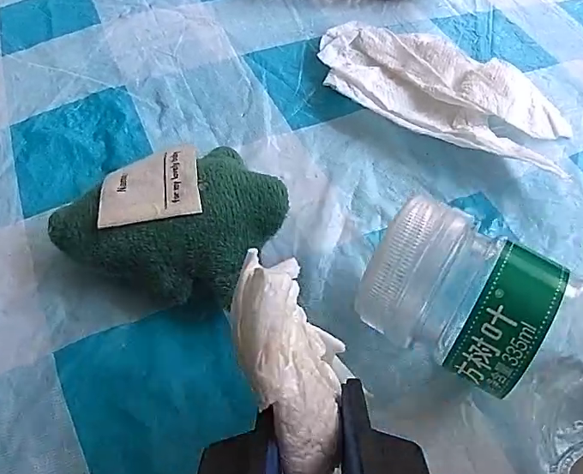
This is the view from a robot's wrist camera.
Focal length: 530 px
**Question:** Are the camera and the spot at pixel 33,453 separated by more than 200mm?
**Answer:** no

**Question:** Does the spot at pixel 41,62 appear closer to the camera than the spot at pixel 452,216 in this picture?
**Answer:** no

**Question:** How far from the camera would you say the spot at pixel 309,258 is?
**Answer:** ~175mm

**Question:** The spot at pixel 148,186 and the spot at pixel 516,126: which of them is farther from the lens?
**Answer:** the spot at pixel 516,126

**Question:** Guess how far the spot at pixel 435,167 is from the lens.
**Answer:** ~203mm

